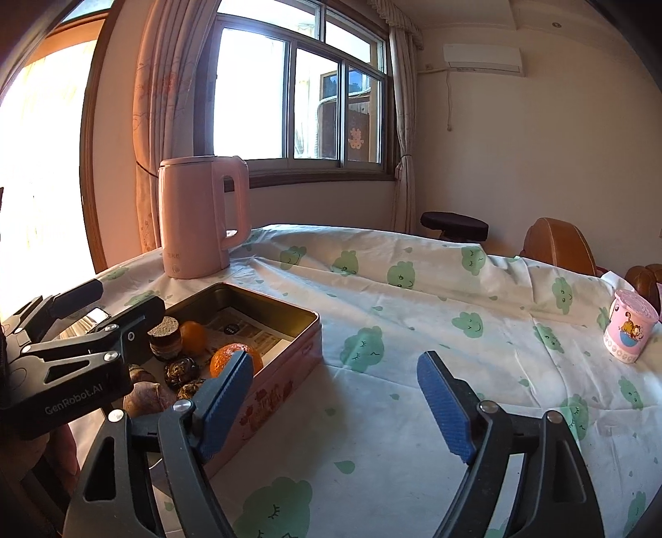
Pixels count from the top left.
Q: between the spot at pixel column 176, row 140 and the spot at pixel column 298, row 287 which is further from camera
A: The spot at pixel column 176, row 140
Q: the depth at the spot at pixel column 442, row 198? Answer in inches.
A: 88.2 in
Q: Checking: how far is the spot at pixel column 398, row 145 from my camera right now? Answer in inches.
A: 79.7 in
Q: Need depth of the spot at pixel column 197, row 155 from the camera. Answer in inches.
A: 36.2 in
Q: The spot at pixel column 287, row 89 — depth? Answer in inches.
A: 46.1 in
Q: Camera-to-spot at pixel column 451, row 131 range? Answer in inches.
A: 75.6 in
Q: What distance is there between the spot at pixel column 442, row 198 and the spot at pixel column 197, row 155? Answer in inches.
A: 84.9 in
